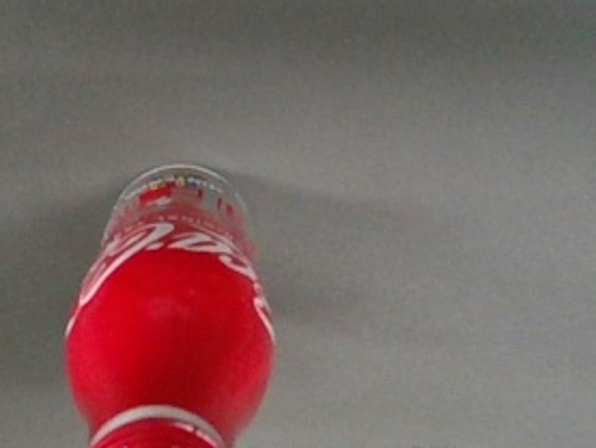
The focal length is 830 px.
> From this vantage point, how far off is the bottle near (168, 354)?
167mm
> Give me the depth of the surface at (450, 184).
310mm
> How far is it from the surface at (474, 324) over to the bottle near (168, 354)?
184mm
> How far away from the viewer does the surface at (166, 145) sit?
292mm
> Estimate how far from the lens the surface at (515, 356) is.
332mm
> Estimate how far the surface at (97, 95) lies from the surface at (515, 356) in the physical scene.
186mm
